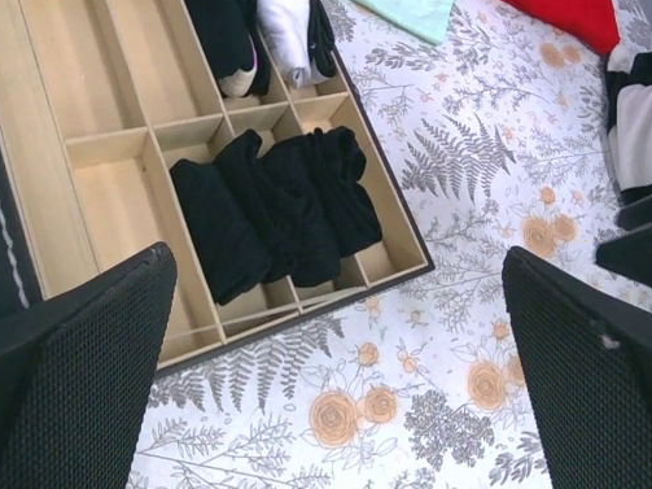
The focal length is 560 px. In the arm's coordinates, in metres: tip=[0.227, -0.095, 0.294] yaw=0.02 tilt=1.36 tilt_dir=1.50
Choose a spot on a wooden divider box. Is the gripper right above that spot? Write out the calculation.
Wooden divider box: at (106, 105)
Going straight down, the gripper lands at: (181, 381)
Error right in the image: about -0.085 m
Error up in the image: about 0.200 m
Image right, in the arm's axes = (cos(yaw), sin(yaw)) = (cos(0.02), sin(0.02)) = (1.000, 0.020)
Image up, in the arm's axes = (-sin(yaw), cos(yaw)) = (-0.020, 1.000)
Move = error right * image right + error up * image up = -0.085 * (1.000, 0.020) + 0.200 * (-0.020, 1.000) = (-0.089, 0.198) m
New position = tip + move = (0.227, -0.095) + (-0.089, 0.198) = (0.138, 0.103) m
Length of the move = sqrt((-0.089)^2 + 0.198^2) = 0.217 m
Lined up (within 0.02 m)? 0.217 >= 0.02, so no
